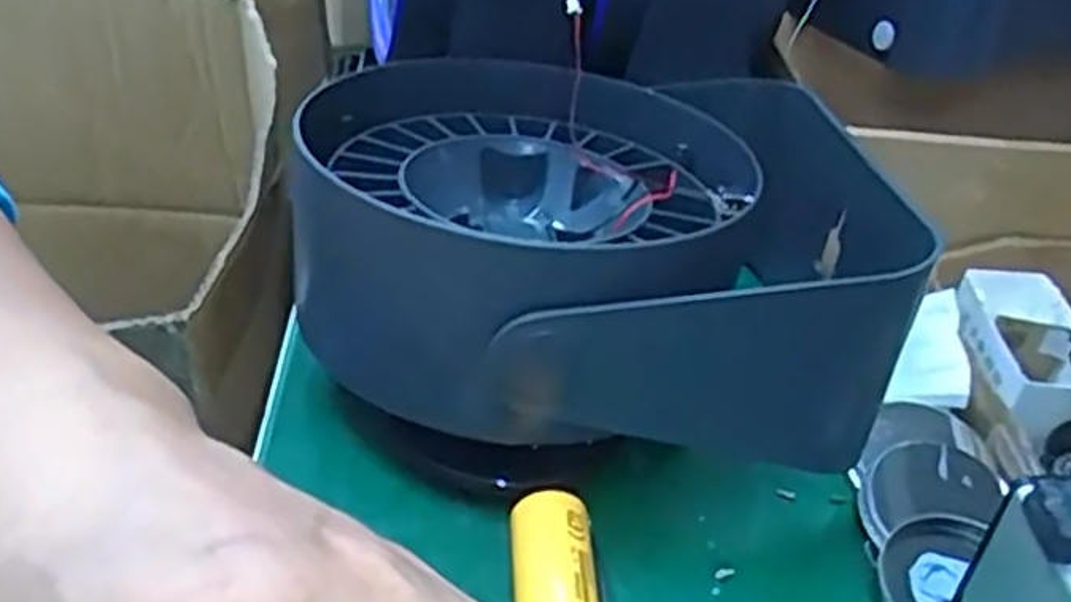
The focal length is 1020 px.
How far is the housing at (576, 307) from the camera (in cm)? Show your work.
Edge pixels: (289, 194), (939, 251)
Physical size ≈ 22.1 cm
Size in pixels = √((939 - 289)² + (251 - 194)²) = 652 px
Depth = focal length × physical size / size in pixels = 1020 × 22.1 / 652 = 34.6 cm
